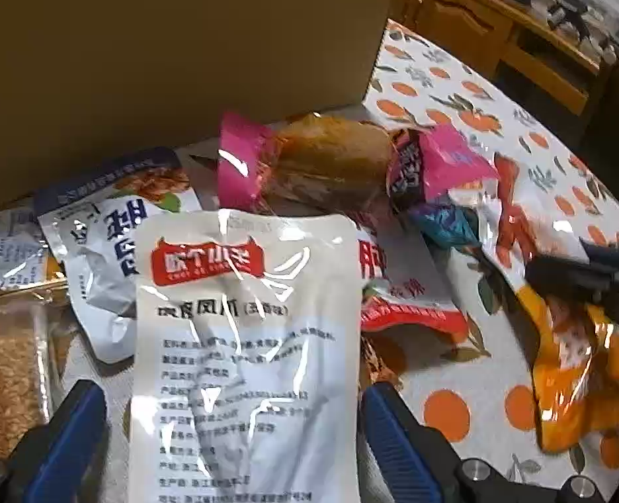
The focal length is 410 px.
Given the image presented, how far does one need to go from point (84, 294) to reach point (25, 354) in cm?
3.1

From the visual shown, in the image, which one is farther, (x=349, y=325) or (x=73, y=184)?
(x=73, y=184)

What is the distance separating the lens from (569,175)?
282 millimetres

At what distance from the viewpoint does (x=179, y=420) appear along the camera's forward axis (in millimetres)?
98

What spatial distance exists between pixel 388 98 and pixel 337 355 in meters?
0.220

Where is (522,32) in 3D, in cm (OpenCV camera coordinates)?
(71.2, -69.6, 103.8)

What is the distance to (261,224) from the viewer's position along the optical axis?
0.140 metres

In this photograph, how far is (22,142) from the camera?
0.438 feet

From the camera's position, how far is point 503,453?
132 mm

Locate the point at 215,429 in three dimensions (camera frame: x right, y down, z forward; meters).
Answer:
(-0.023, 0.046, 0.096)

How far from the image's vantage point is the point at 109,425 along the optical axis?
0.108 meters

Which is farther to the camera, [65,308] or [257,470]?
[65,308]

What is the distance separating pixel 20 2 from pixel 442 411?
0.690 feet

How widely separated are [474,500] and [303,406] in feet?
0.168

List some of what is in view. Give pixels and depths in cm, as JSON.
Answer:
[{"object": "white pouch", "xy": [247, 402], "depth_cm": 10.0}, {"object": "cardboard box", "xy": [81, 71], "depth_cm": 13.1}]

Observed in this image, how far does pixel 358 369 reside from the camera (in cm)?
12.1

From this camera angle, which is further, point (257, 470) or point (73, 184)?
point (73, 184)

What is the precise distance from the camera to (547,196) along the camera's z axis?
0.251 metres
